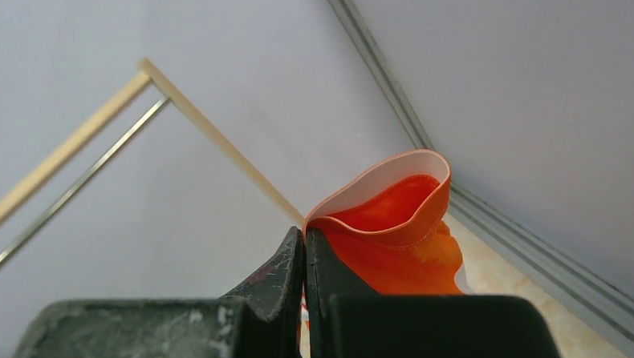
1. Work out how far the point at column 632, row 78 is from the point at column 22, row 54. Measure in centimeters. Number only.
76.9
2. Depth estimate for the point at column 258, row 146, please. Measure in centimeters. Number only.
72.4
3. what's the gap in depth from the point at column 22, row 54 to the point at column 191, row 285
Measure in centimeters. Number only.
27.6
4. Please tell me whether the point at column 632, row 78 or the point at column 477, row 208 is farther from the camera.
point at column 477, row 208
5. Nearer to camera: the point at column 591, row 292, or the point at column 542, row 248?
point at column 591, row 292
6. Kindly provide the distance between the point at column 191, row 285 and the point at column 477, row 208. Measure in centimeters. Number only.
67.9
